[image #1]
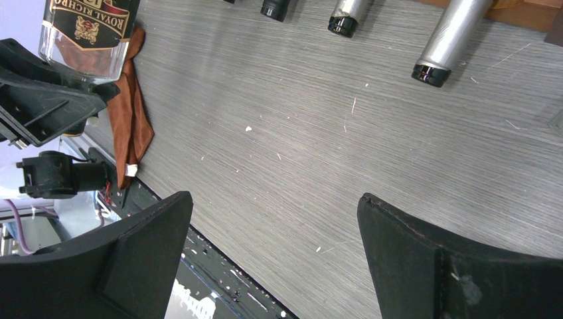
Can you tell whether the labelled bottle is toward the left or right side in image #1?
left
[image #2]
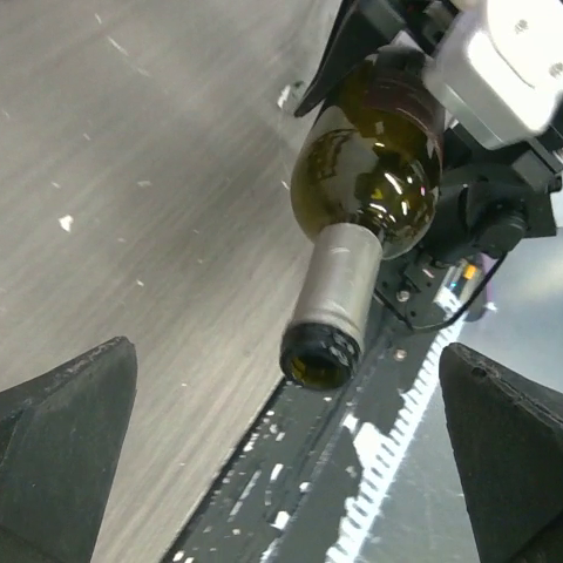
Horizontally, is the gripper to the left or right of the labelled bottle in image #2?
left
